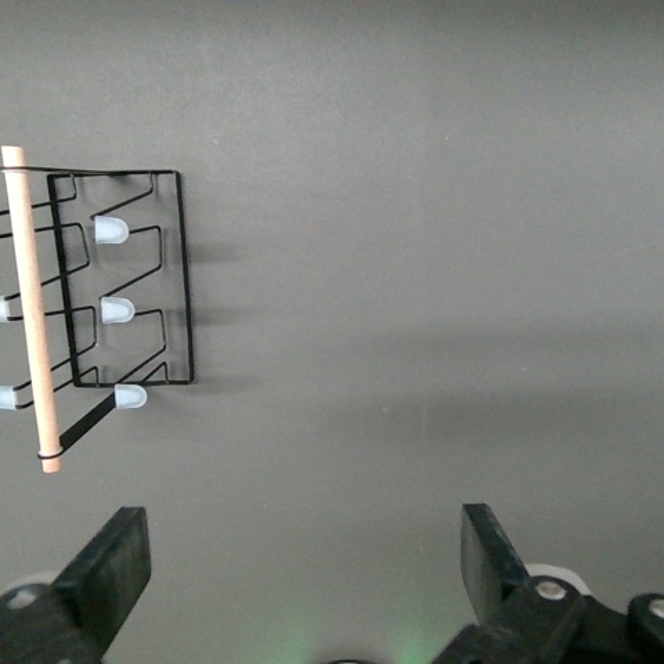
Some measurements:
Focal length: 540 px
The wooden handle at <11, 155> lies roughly 35 centimeters from the fingertips.
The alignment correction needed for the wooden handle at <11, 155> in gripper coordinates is 22 centimeters to the left and 17 centimeters up.
